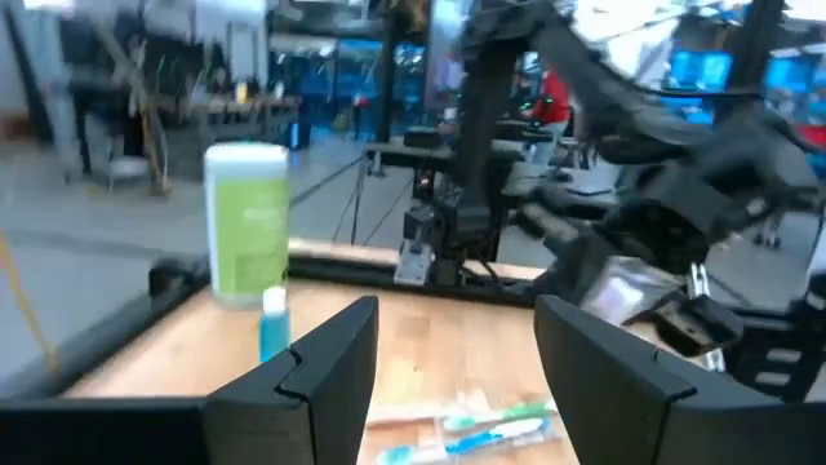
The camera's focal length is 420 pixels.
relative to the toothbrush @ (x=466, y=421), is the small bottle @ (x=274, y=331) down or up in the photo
up
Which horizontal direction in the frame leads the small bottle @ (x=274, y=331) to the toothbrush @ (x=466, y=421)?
right
